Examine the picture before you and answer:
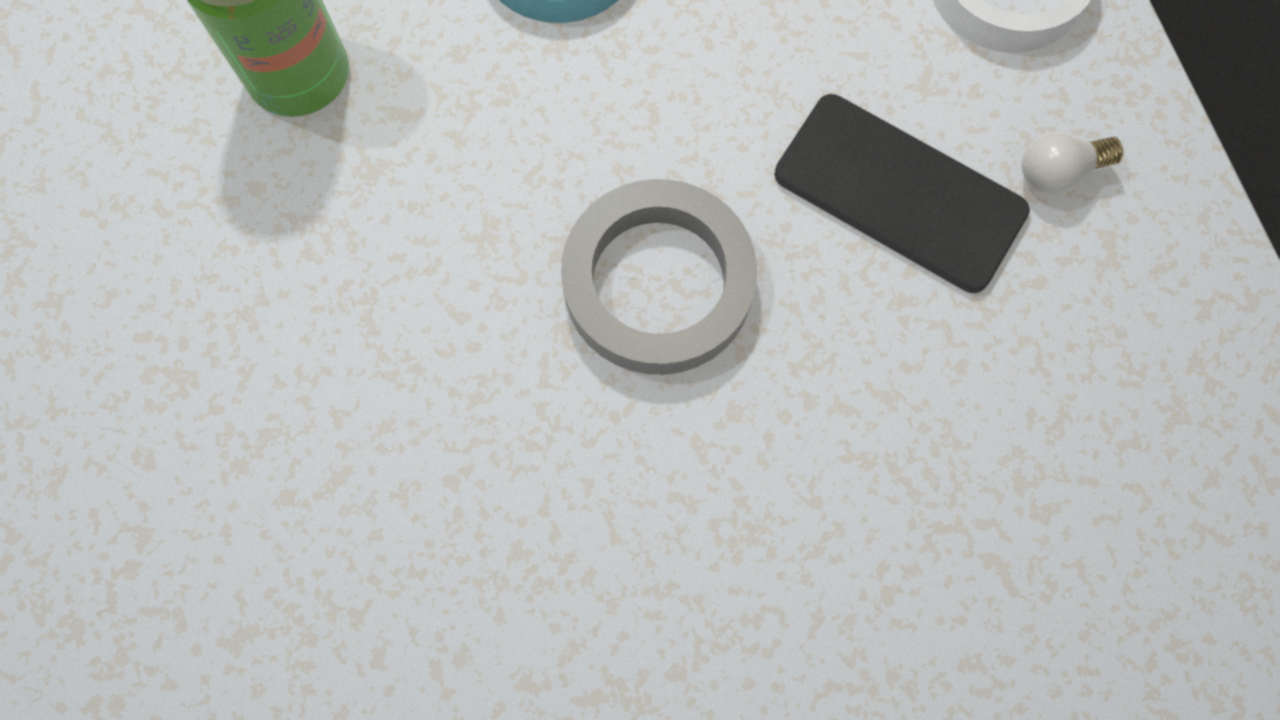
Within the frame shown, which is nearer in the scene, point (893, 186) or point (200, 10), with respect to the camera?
point (200, 10)

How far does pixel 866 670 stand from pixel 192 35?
0.550 m

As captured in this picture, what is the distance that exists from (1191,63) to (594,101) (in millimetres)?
730

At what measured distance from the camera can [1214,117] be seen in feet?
3.550

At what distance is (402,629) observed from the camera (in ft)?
1.912

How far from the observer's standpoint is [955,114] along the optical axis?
668 millimetres

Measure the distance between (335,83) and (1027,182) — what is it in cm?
41.4

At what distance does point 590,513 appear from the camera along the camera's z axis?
60.0cm

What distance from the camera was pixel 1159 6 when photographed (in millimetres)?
1115

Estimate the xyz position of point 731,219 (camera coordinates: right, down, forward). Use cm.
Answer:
(5.2, -8.0, 62.2)

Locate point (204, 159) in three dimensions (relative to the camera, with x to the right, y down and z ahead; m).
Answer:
(-0.262, -0.120, 0.657)

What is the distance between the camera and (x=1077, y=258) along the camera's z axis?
643 mm

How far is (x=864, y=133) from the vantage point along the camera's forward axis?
0.655 metres

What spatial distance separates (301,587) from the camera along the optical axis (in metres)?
0.589

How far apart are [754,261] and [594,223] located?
0.305 ft

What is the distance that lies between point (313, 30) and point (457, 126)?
10.0 centimetres

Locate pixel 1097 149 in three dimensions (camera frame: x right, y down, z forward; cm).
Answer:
(26.5, -12.2, 63.4)

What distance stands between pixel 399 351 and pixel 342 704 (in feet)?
0.634

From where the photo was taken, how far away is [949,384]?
621 mm

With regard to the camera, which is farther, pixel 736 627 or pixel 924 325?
pixel 924 325

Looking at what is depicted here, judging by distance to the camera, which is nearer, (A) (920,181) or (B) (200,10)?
(B) (200,10)
